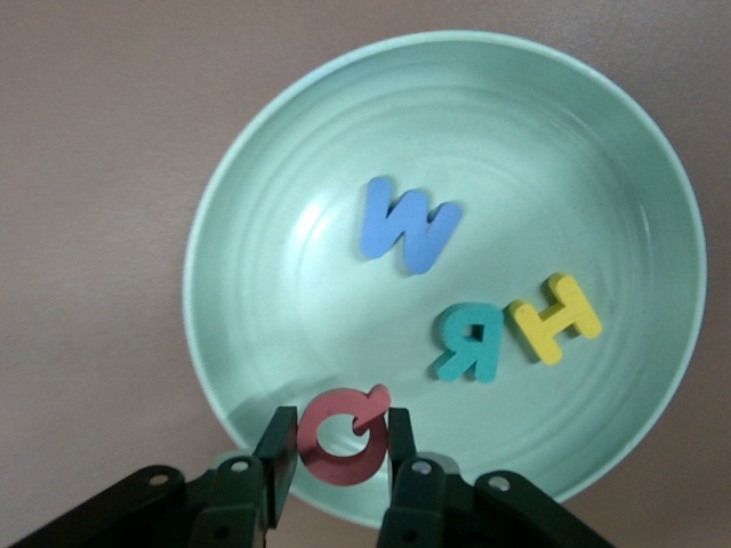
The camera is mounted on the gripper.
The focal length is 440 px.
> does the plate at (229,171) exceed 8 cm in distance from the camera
Yes
